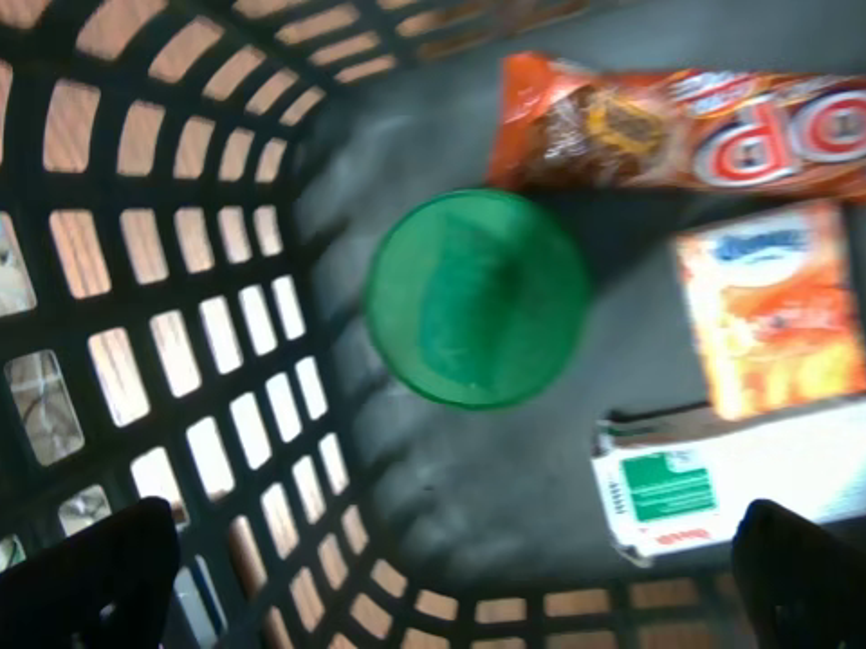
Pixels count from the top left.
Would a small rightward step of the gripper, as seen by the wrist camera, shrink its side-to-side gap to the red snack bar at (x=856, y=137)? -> yes
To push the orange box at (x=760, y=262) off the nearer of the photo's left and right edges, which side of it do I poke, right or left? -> left
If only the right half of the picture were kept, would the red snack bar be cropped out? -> no
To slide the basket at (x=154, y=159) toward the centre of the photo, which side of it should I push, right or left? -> left
